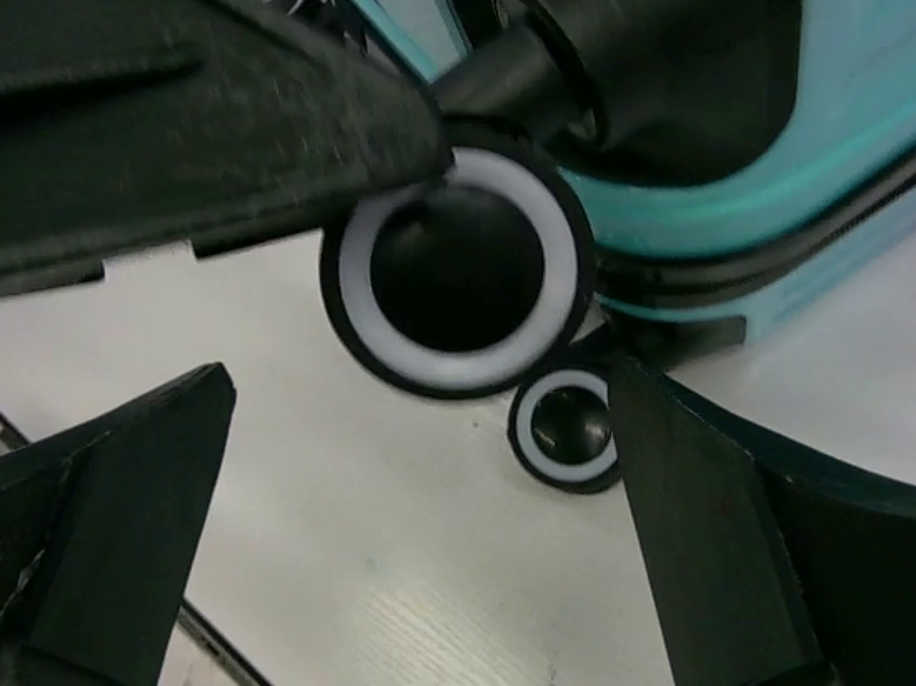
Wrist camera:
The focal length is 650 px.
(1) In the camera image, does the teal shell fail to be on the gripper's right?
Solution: no
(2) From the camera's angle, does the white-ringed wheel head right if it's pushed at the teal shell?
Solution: yes
